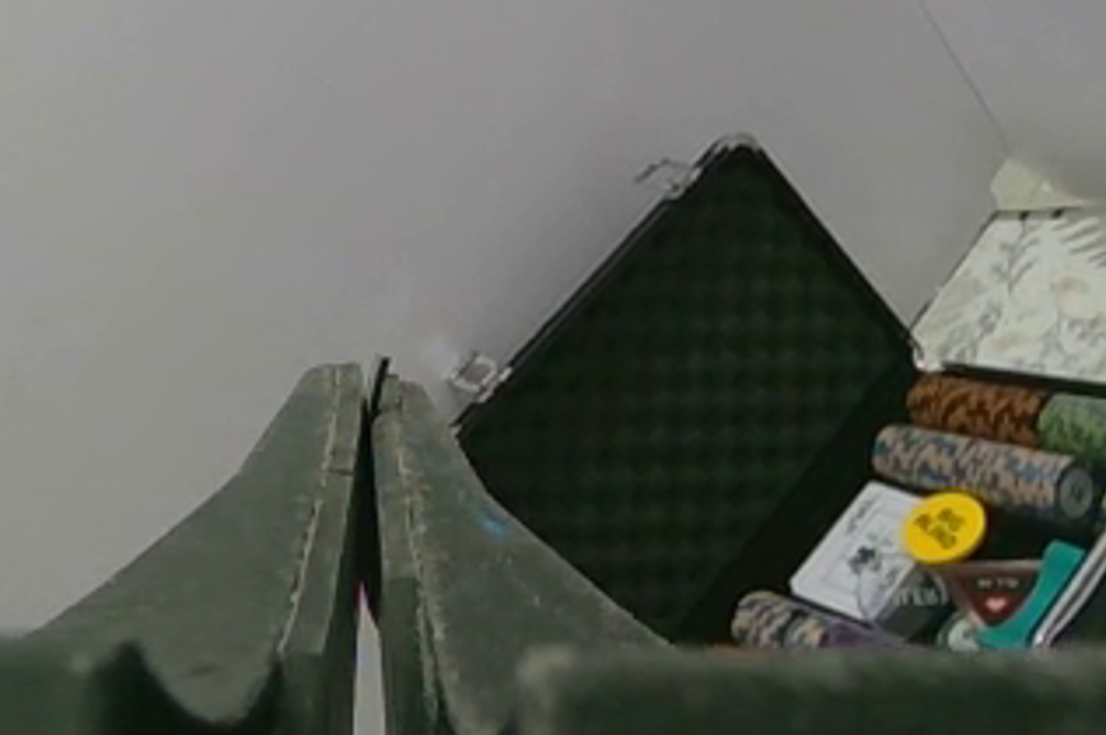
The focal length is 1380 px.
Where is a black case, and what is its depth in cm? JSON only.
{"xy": [677, 435], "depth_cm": 86.3}
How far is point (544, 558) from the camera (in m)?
0.091
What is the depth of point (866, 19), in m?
1.016
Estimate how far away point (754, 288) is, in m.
0.886
